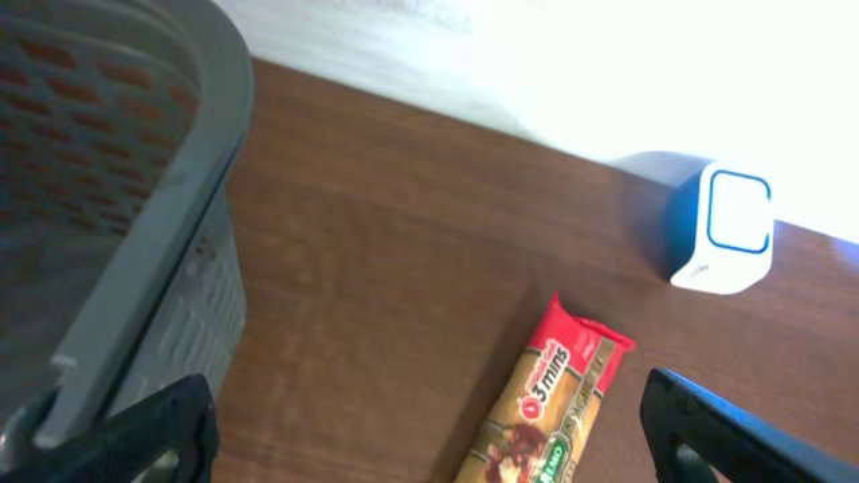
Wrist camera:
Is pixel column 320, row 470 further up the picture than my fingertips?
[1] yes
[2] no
[2] no

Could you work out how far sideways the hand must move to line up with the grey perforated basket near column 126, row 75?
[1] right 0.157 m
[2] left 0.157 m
[2] left 0.157 m

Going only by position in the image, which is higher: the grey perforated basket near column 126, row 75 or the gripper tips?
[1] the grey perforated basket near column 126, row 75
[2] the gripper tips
[1] the grey perforated basket near column 126, row 75

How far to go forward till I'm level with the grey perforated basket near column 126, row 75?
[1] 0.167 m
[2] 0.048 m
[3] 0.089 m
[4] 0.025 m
[1] 0.167 m

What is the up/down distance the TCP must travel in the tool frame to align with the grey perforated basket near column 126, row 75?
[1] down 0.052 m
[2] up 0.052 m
[2] up 0.052 m

